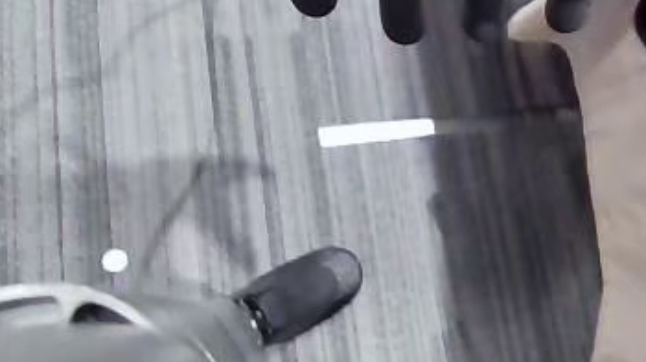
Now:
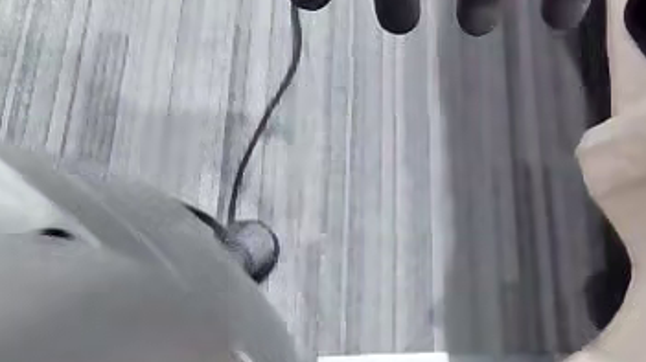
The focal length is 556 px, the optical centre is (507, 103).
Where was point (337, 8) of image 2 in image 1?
out of view
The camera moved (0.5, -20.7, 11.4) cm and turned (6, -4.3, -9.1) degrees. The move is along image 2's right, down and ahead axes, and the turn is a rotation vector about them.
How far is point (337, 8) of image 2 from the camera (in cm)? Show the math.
Match in image 1: out of view, so can't triangulate
Depth by eye ≈ 62.4 cm
